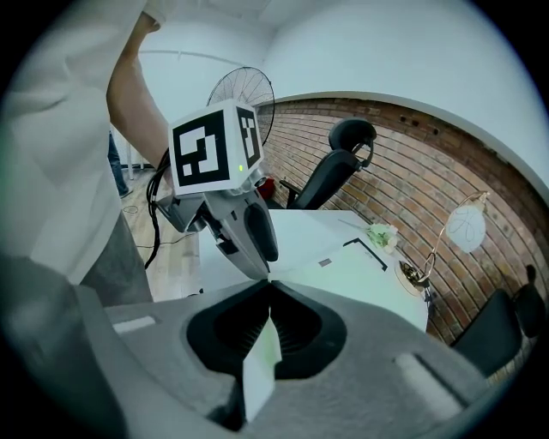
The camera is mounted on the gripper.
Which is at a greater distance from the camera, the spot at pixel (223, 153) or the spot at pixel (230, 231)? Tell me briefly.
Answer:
Farther: the spot at pixel (230, 231)
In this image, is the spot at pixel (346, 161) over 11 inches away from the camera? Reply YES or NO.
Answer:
YES
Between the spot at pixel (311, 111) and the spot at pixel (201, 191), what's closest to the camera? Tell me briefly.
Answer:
It looks like the spot at pixel (201, 191) is nearer.
